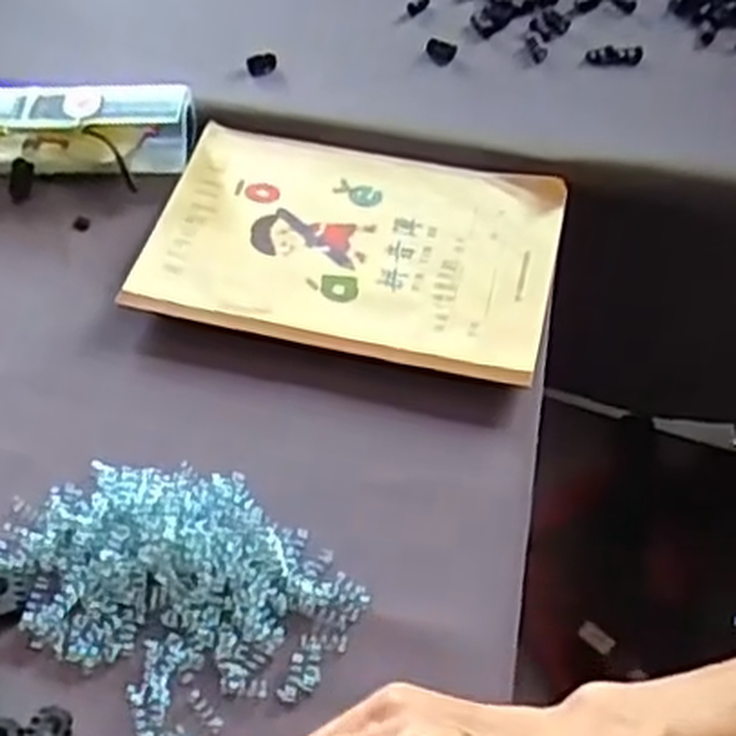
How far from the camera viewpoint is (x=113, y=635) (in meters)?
0.429

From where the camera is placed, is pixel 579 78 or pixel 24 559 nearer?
pixel 24 559

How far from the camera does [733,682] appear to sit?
0.379 metres

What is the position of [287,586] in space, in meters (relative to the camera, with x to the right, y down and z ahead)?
(-0.034, 0.092, 0.446)

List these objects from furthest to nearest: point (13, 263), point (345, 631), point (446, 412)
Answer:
point (13, 263) → point (446, 412) → point (345, 631)

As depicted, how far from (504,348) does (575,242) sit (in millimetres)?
117

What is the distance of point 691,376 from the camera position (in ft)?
2.401

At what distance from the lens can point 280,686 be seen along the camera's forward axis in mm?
423

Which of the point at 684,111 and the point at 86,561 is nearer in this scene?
the point at 86,561

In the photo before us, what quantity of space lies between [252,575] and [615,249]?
0.969 feet

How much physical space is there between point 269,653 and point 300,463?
9.5 centimetres

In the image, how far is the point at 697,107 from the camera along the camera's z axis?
2.124 ft

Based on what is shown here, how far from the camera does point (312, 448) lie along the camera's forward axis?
1.625 feet

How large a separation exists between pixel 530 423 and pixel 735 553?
17.97 inches

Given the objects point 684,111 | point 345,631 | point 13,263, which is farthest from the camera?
point 684,111

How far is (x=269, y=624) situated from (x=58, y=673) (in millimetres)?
87

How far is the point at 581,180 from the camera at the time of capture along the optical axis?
59.3 cm

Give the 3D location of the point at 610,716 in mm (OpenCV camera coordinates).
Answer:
(81, 117, 361)

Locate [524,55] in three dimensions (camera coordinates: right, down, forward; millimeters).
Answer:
(97, -194, 665)

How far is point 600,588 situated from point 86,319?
1.662 feet

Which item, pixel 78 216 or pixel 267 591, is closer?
pixel 267 591

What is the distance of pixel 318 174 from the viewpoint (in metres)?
0.596

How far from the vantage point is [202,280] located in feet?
1.772
